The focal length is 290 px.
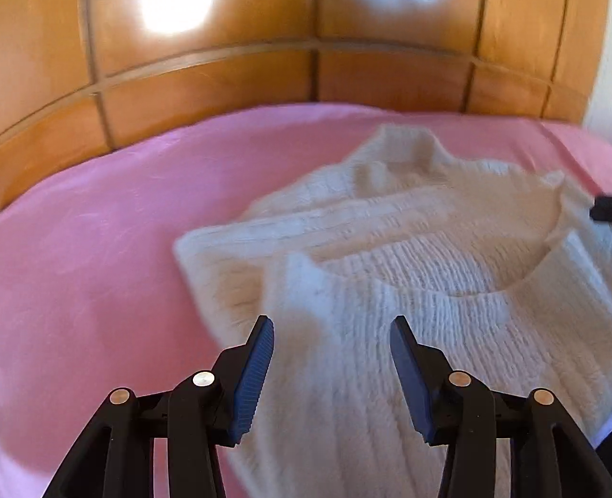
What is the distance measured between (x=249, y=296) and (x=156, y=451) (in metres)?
0.12

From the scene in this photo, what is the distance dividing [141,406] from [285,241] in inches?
6.51

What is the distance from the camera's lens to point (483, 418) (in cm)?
5.5

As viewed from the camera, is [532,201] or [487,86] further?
[487,86]

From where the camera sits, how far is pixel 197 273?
0.21 metres

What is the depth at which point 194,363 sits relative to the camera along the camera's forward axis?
0.545ft

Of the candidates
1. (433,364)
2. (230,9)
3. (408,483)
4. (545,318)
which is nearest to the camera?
(433,364)

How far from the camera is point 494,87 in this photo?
54.7cm

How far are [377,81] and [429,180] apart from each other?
33.2cm

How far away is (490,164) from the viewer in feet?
0.99

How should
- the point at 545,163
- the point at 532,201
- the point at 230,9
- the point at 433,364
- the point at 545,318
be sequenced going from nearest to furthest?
the point at 433,364 → the point at 545,318 → the point at 532,201 → the point at 230,9 → the point at 545,163

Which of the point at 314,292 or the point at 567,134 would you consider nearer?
the point at 314,292

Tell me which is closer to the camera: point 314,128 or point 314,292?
point 314,292

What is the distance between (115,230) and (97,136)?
27.8cm

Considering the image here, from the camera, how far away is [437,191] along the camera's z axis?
0.26 meters

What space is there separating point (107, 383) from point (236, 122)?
39.3 centimetres

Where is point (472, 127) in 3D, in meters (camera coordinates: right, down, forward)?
(0.324, -0.244, 0.476)

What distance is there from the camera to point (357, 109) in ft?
1.60

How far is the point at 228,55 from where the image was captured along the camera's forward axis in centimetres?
38.8

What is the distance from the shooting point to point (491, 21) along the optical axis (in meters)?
0.41

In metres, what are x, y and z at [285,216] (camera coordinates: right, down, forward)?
(-0.017, -0.026, 0.240)

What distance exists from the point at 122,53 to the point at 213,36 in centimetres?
15.1

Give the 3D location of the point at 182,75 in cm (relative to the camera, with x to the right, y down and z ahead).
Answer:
(-20.8, -27.9, 38.5)
